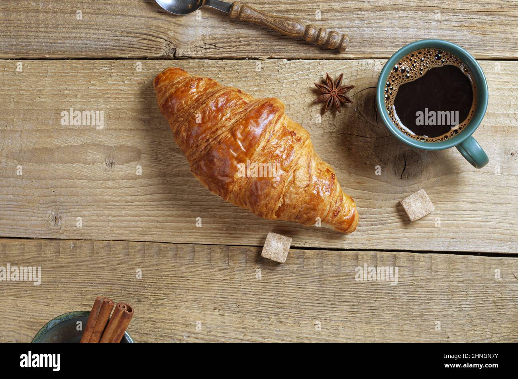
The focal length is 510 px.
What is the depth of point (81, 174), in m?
0.388
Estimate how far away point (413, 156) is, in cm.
37.7
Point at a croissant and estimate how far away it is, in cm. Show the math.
Location: (251, 152)
Edge pixels: (155, 79), (354, 228)
Size in the image = √((354 − 155)² + (228 − 79)²) = 249 px
Physical size ≈ 16.7 cm
Depth = focal length × physical size / size in the image = 510 × 16.7 / 249 = 34.2 cm
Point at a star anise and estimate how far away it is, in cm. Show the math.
Location: (333, 93)
Edge pixels: (326, 72), (340, 112)
Size in the image = √((340 − 326)² + (112 − 72)²) = 42 px
Physical size ≈ 3.1 cm
Depth = focal length × physical size / size in the image = 510 × 3.1 / 42 = 37.6 cm
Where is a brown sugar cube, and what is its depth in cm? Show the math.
Location: (276, 247)
Edge pixels: (267, 258), (284, 236)
Size in the image = √((284 − 267)² + (258 − 236)²) = 28 px
Physical size ≈ 2.0 cm
Depth = focal length × physical size / size in the image = 510 × 2.0 / 28 = 36.4 cm
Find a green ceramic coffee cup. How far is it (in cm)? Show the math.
Location: (479, 112)
Edge pixels: (403, 48), (485, 164)
Size in the image = √((485 − 403)² + (164 − 48)²) = 142 px
Physical size ≈ 9.5 cm
Depth = focal length × physical size / size in the image = 510 × 9.5 / 142 = 34.1 cm
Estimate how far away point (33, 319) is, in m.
0.386
